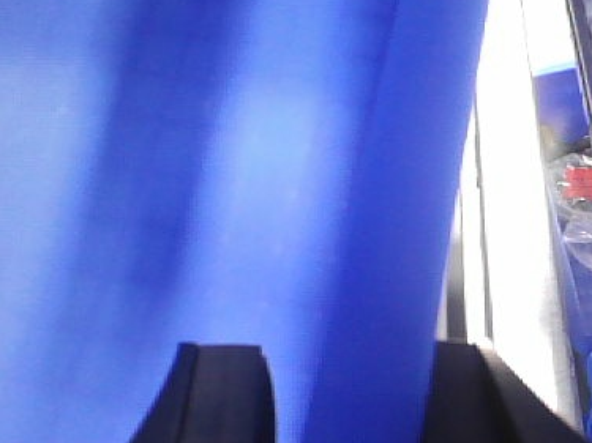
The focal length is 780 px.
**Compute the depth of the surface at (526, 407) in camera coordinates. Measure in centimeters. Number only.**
9.5

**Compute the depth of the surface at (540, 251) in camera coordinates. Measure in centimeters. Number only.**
44.9

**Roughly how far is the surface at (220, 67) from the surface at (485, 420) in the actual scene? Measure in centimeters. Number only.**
25.0

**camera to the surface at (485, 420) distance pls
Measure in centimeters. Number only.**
9.7

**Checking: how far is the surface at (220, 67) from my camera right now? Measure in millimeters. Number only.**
324

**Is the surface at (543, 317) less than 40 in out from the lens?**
yes

